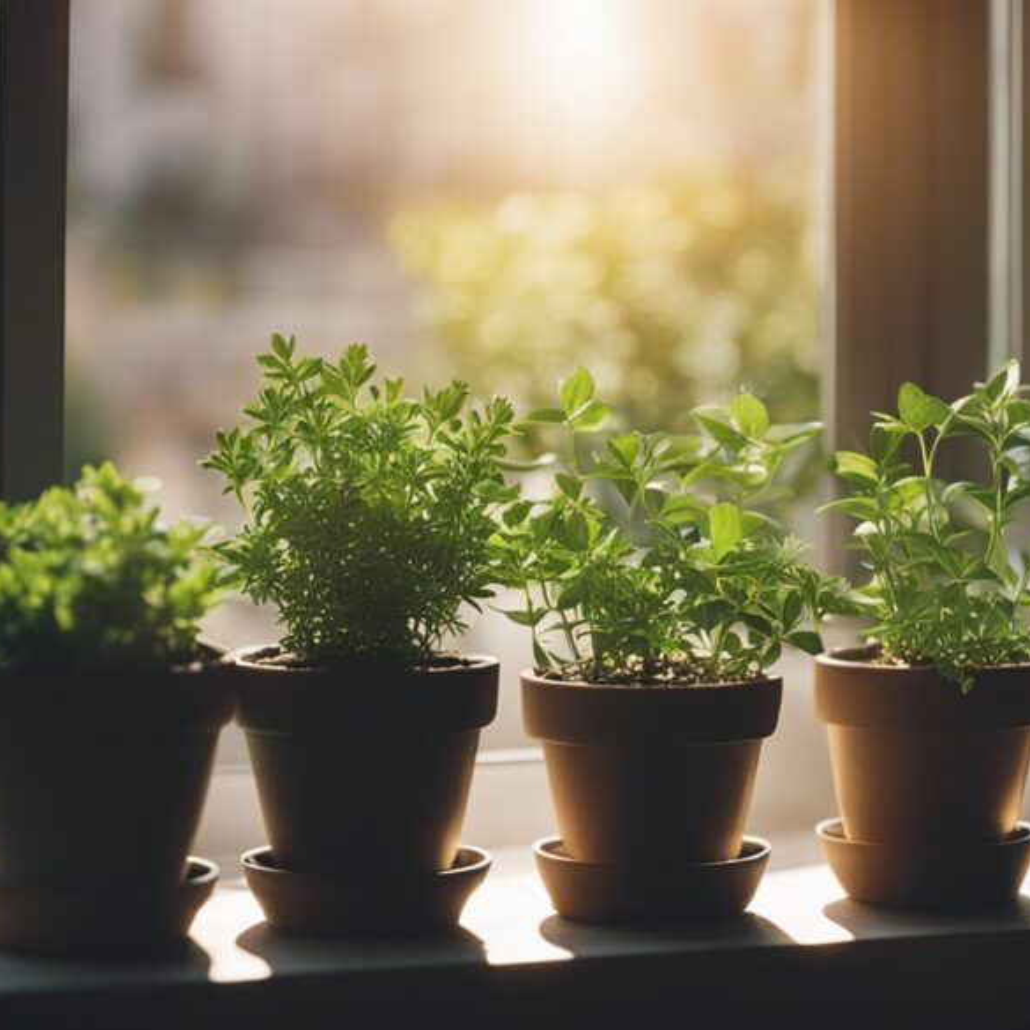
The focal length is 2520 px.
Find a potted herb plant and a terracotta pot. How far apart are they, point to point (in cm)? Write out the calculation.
Potted herb plant: pixel (363, 634), depth ≈ 112.3 cm
Terracotta pot: pixel (88, 768), depth ≈ 105.4 cm
Difference across the image ≈ 11.6 cm
Depth difference = 112.3 - 105.4 = 6.9 cm
Straight-line distance = sqrt(difference across the image^2 + depth difference^2) = sqrt(11.6^2 + 6.9^2) = 13.5 cm
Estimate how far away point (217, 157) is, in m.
1.440
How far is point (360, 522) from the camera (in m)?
1.112
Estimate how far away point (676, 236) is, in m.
1.627
